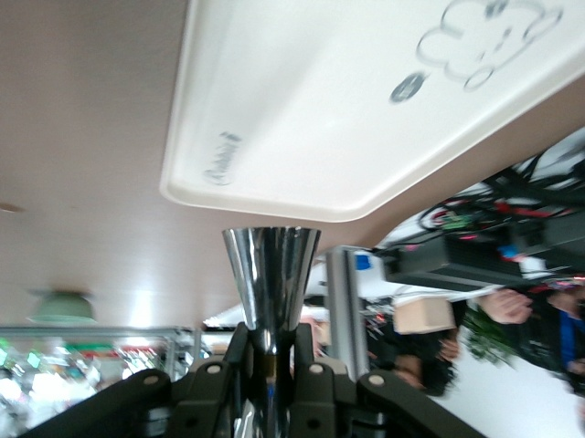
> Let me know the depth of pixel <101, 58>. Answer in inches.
Depth: 8 inches.
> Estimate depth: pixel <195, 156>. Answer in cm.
Pixel <195, 156> sits about 30 centimeters away.
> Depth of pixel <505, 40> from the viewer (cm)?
Around 20 centimeters.
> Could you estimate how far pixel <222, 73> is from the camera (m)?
That's 0.21 meters.
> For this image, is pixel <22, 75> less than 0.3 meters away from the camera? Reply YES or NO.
YES
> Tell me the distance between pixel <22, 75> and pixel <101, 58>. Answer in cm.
approx 5 centimeters
